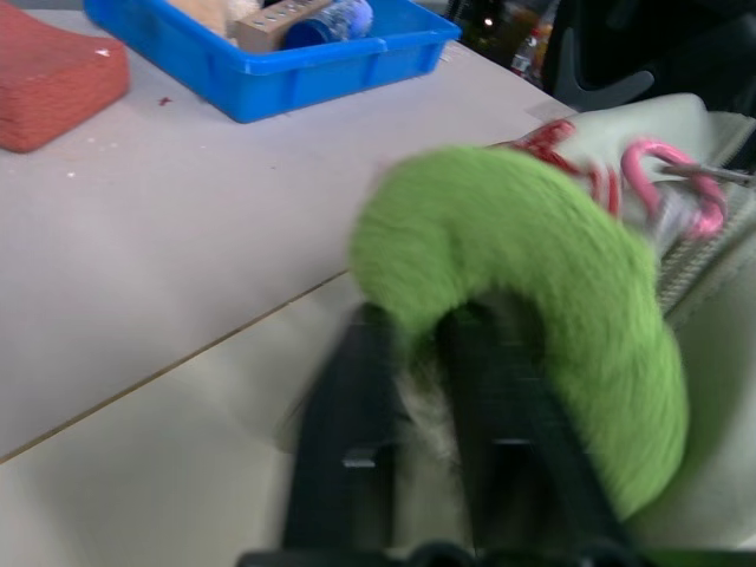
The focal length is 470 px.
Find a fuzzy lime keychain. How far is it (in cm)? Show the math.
Position in the image: (463, 223)
Opposite edges: (376, 193), (686, 411)
Size in pixels = √((686 − 376)² + (411 − 193)²) = 379 px
Actual size ≈ 6.8 cm
Depth = focal length × actual size / size in pixels = 470 × 6.8 / 379 = 8.4 cm
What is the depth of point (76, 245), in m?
0.25
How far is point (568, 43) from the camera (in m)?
0.96
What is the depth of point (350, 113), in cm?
44.8
